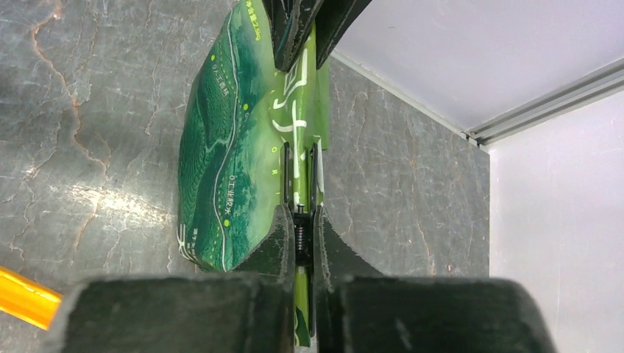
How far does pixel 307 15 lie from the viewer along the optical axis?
0.162 meters

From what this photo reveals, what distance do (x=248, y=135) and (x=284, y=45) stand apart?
6.4cm

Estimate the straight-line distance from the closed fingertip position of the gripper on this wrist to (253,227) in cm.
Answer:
6.2

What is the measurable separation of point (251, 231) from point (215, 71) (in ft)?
0.440

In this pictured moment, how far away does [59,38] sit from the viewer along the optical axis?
31.1 cm

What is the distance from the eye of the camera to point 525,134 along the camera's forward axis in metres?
0.559

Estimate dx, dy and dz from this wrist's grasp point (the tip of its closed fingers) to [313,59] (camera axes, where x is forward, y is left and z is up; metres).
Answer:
(0.029, -0.003, 0.084)

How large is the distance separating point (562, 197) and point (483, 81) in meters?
0.220

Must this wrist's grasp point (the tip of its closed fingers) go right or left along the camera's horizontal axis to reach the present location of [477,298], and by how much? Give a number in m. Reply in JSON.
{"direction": "right", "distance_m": 0.019}

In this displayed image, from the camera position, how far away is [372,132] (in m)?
0.466

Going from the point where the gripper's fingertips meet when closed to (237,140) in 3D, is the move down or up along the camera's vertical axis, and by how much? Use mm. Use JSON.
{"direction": "up", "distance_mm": 43}

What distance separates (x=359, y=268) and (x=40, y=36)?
1.271ft

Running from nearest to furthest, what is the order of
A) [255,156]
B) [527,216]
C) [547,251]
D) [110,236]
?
[255,156] < [110,236] < [547,251] < [527,216]

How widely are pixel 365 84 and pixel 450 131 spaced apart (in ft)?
0.604

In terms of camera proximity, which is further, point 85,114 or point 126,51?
point 126,51

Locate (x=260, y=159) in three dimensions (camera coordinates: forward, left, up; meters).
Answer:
(0.202, 0.032, 0.011)

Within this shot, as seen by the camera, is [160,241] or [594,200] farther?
[594,200]

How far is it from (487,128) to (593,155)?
0.598 ft

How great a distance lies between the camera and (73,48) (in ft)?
1.029

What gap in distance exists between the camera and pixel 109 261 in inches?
10.89

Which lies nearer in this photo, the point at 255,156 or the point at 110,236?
the point at 255,156

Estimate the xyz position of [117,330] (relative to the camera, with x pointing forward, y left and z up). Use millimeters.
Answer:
(31, 19, -15)

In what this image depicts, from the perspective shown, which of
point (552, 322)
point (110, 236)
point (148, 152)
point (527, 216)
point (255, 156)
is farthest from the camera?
point (527, 216)

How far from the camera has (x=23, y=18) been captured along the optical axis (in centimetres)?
30.2

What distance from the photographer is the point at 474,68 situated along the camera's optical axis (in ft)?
1.692

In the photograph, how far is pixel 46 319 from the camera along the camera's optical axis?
0.231 m

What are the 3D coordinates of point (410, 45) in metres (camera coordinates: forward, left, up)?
(0.507, -0.160, 0.211)
